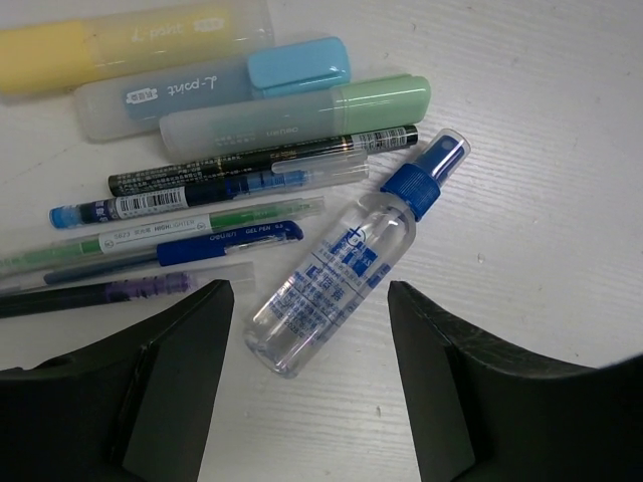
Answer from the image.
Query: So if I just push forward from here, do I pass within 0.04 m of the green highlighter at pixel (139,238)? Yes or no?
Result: No.
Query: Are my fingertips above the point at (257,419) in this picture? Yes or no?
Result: Yes.
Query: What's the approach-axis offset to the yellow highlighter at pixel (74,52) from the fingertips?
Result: Approximately 0.077 m.
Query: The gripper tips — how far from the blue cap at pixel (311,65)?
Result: Approximately 0.095 m.
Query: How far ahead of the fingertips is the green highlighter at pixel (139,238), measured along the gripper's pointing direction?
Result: Approximately 0.030 m.
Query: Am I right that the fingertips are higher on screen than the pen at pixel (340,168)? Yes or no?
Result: No.
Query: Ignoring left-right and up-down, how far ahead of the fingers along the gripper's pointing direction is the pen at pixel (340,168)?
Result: Approximately 0.063 m.
